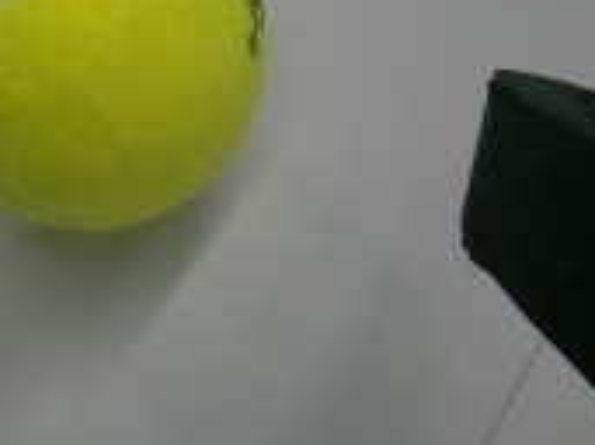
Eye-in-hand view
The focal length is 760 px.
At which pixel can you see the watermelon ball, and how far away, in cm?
The camera can't see the watermelon ball from here.

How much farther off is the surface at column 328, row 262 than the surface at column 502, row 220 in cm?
Approximately 7.2 cm

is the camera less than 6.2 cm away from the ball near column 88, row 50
No

